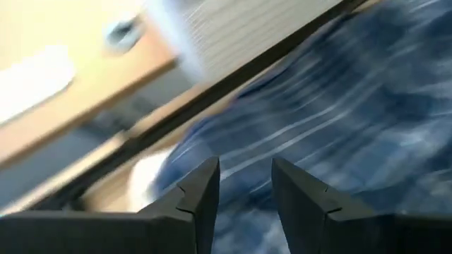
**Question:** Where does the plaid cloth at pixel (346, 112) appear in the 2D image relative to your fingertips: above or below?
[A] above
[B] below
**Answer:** A

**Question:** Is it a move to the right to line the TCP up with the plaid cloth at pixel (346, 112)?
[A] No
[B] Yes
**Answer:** B

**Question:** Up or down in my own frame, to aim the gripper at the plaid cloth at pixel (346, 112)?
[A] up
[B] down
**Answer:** B

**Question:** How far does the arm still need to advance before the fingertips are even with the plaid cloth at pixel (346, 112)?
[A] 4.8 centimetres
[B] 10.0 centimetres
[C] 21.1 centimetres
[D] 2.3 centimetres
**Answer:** C

